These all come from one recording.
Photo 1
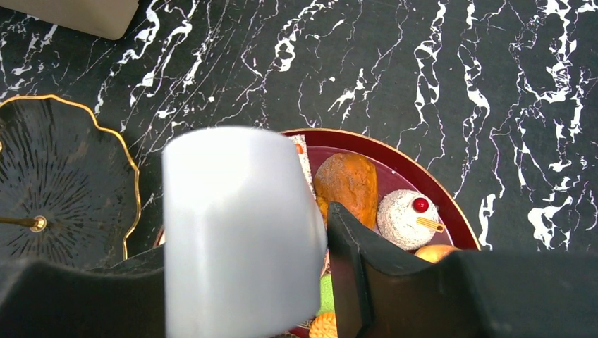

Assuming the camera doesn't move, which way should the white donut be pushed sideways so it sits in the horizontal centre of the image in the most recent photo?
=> left
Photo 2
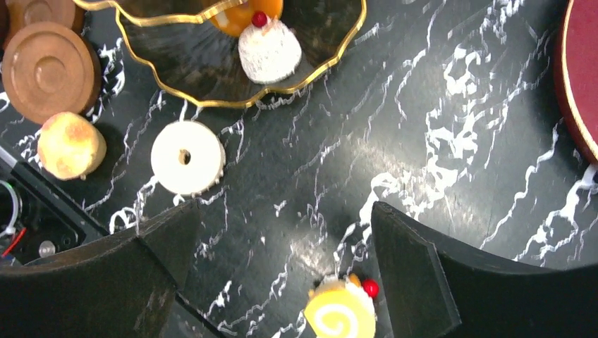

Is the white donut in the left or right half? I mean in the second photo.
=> left
